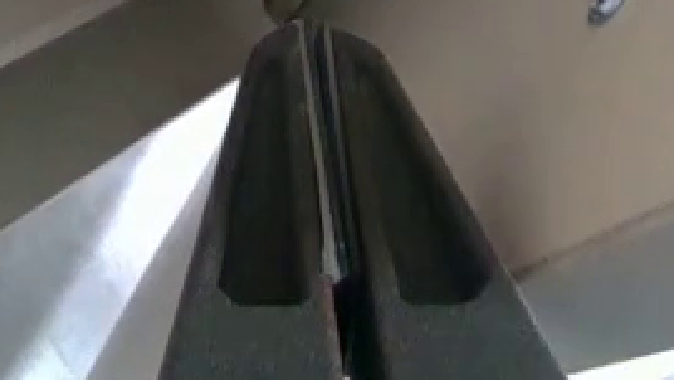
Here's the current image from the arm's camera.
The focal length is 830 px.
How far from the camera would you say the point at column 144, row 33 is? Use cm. 64.2
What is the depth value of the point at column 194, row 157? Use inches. 30.1
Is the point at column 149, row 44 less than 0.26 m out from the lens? no
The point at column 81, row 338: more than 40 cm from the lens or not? yes
